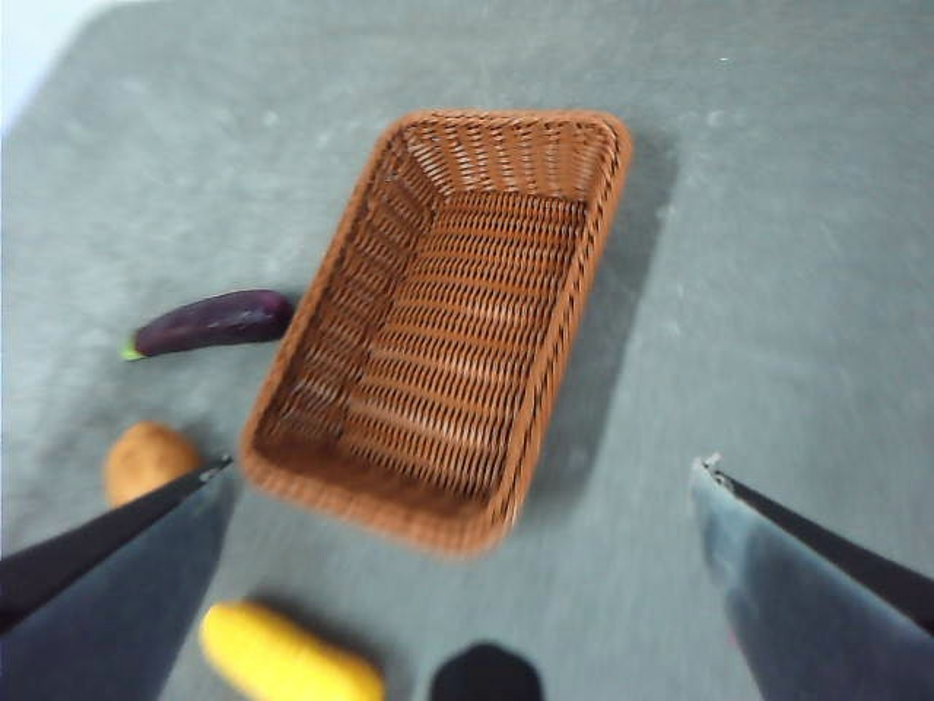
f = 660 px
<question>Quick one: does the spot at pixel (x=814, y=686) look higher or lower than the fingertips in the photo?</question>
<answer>Lower.</answer>
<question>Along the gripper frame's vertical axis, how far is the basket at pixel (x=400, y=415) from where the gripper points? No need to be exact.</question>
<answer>129 mm down.</answer>
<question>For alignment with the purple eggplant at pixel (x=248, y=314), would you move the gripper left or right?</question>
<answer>Left.</answer>
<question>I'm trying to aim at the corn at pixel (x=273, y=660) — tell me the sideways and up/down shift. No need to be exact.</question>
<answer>116 mm to the left, then 228 mm down.</answer>
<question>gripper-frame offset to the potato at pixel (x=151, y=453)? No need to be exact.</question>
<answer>221 mm to the left, then 156 mm down, then 276 mm forward.</answer>
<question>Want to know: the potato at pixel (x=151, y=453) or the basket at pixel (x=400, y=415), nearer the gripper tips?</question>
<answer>The basket.</answer>
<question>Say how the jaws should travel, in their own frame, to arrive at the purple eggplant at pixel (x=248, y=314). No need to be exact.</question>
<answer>173 mm to the left, then 84 mm down, then 359 mm forward.</answer>
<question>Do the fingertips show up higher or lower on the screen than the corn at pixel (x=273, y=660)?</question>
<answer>Higher.</answer>
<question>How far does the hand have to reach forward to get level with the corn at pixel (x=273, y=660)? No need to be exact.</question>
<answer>170 mm.</answer>
